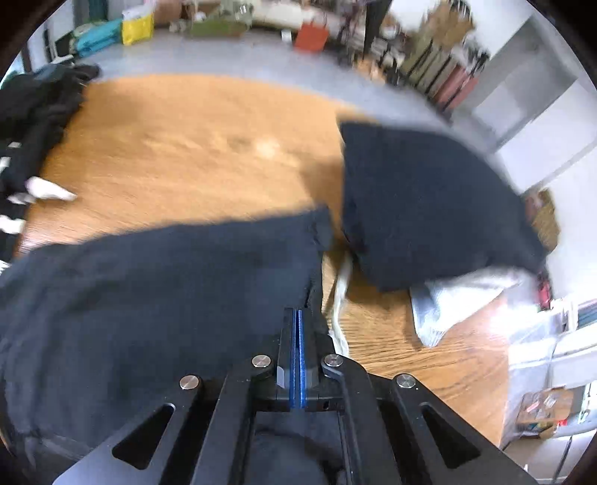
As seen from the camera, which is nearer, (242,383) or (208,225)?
(242,383)

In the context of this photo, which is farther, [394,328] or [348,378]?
[394,328]

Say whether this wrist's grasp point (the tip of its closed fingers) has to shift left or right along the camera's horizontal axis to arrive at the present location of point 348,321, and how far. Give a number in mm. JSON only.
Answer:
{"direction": "right", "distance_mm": 50}

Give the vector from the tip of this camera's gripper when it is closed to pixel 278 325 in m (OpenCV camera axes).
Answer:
(-0.015, 0.024, 0.060)

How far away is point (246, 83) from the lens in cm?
29.4

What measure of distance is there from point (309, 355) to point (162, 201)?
199mm

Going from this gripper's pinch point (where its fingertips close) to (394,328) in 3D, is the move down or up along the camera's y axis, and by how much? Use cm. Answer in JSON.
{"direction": "down", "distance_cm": 4.2}

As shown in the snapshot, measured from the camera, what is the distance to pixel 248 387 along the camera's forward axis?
0.213 ft

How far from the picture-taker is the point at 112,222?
6.86 inches

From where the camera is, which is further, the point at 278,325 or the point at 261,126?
the point at 261,126

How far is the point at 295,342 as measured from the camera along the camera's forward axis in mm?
93

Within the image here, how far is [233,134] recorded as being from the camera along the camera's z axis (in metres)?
0.246

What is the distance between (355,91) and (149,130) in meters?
1.472

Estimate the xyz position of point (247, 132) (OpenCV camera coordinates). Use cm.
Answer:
(-6.1, -15.5, 25.4)

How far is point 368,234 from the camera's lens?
0.201 m

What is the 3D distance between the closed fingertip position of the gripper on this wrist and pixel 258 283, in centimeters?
7.9

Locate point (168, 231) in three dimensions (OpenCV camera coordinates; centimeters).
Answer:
(-12.3, -2.4, 19.6)

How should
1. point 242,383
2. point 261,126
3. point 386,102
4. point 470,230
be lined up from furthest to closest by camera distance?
point 386,102, point 261,126, point 470,230, point 242,383

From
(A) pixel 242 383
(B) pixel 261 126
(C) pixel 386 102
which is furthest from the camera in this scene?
(C) pixel 386 102

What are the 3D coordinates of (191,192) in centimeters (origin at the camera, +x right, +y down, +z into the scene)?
(-10.4, -6.4, 20.8)

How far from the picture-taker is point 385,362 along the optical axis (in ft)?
0.675

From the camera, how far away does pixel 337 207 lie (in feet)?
0.822

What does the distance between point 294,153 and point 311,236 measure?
112 mm

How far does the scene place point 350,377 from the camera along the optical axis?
6.9 cm

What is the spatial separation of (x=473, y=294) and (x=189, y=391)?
0.306 m

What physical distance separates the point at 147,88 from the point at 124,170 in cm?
18.6

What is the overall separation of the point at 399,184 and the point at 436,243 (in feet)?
0.220
